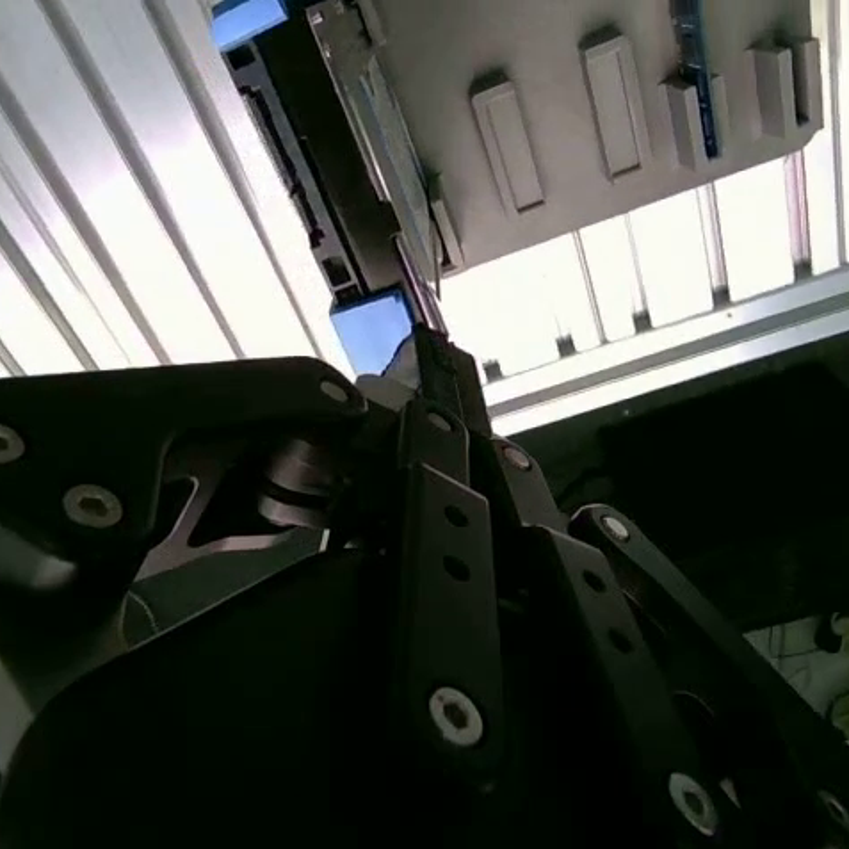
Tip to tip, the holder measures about 0.052 meters.
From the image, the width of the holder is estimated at 0.019 meters.
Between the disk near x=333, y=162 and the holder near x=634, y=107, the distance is 0.177 meters.
